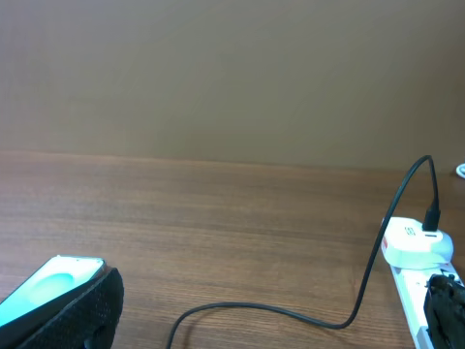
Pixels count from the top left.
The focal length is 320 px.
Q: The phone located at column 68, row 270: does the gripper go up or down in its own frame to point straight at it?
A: Down
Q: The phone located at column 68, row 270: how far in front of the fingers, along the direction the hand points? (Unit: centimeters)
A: About 19.7 cm
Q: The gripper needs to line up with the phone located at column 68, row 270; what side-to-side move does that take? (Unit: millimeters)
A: Left by 231 mm
